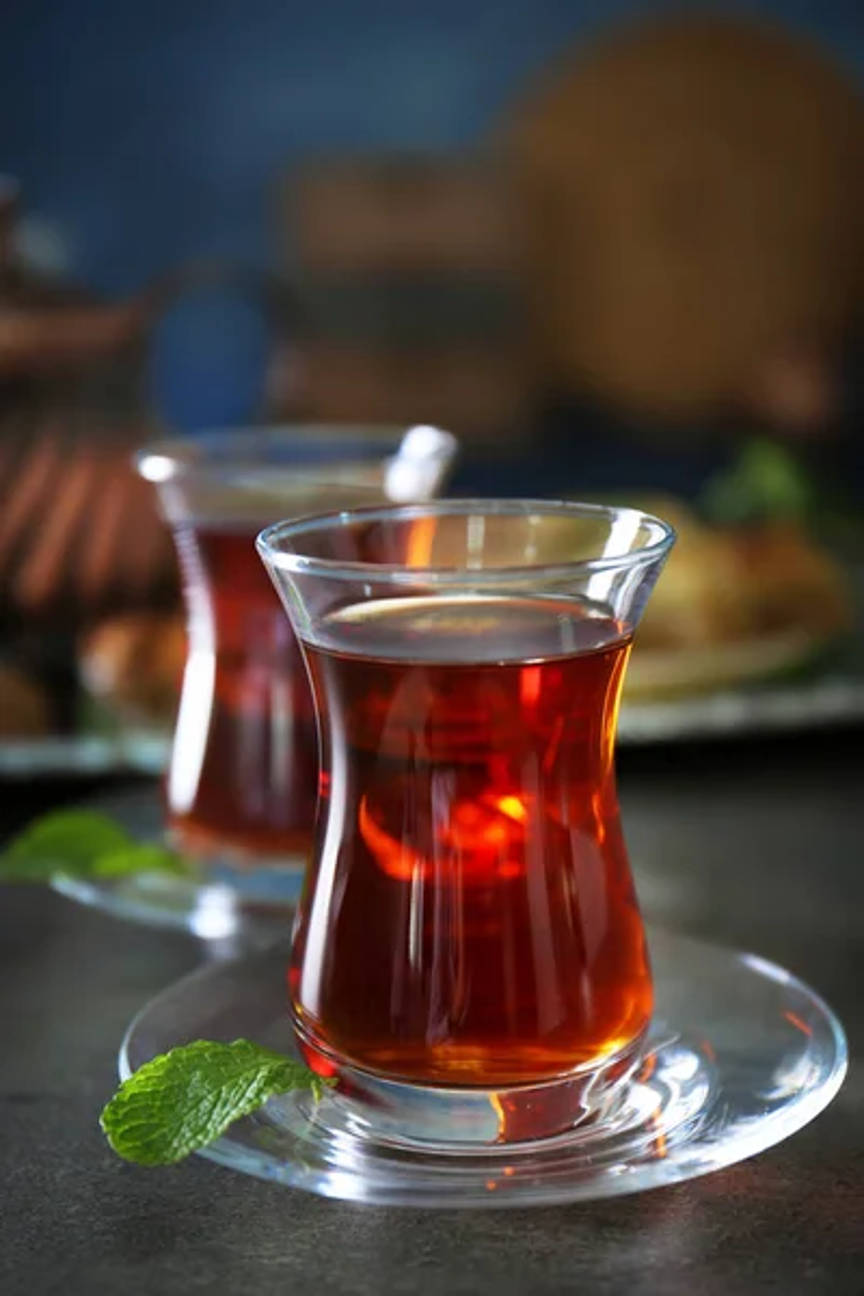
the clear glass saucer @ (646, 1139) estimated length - 106 mm
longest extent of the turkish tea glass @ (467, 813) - 94 mm
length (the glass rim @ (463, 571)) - 61 mm
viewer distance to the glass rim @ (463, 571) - 391 mm
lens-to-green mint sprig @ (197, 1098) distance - 403 mm
